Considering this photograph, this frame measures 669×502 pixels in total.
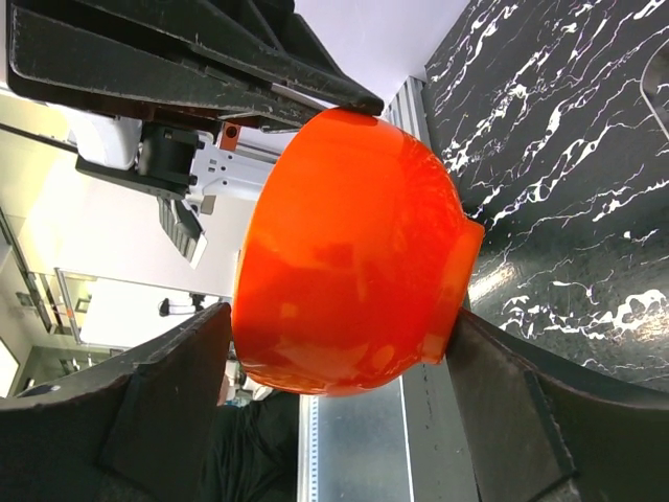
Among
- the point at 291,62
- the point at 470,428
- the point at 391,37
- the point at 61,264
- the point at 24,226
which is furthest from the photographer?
the point at 24,226

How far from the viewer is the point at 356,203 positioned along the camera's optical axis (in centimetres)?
11.3

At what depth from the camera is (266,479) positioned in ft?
3.493

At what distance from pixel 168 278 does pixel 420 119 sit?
2.002 m

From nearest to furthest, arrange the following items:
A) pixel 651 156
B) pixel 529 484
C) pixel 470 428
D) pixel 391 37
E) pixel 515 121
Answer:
1. pixel 529 484
2. pixel 470 428
3. pixel 651 156
4. pixel 515 121
5. pixel 391 37

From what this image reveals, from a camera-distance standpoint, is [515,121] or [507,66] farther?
[507,66]

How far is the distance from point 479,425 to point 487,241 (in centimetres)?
42.1

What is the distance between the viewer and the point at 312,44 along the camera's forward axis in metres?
0.166

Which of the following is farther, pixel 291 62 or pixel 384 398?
pixel 384 398

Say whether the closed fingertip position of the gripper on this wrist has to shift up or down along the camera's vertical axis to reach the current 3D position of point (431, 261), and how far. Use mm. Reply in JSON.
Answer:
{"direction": "up", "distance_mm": 18}

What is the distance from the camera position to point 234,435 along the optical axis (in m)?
1.185

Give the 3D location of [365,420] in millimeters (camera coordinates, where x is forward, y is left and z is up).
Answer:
(680, -44, -276)

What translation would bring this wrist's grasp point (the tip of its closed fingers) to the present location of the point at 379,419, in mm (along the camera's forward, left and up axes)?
(489, -66, -238)

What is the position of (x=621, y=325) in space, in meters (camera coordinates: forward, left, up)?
(0.329, -0.230, -0.057)

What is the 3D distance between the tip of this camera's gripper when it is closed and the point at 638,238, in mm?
307

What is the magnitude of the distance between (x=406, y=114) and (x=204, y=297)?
108.20 inches

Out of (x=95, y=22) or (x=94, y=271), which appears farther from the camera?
(x=94, y=271)

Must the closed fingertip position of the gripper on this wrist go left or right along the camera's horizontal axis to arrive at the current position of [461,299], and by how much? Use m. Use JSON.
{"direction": "right", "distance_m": 0.038}

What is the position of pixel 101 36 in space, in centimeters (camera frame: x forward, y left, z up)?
(14.4, 8.4, 7.8)

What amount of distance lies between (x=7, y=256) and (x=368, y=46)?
4679 mm

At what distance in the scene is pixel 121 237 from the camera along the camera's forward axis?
88.49 inches

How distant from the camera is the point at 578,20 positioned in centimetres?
42.9

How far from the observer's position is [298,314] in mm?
114

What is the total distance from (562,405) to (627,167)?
1.212ft

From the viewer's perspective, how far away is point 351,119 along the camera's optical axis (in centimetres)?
12.9

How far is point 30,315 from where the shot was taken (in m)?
4.974

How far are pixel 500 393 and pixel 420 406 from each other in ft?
1.611
